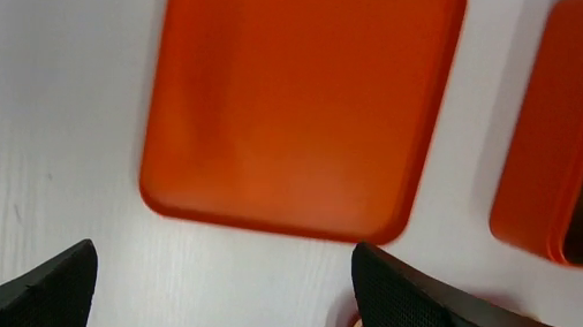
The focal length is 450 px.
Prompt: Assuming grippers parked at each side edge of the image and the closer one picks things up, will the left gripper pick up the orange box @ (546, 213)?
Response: No

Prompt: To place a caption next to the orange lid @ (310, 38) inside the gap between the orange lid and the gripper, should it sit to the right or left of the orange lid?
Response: Left

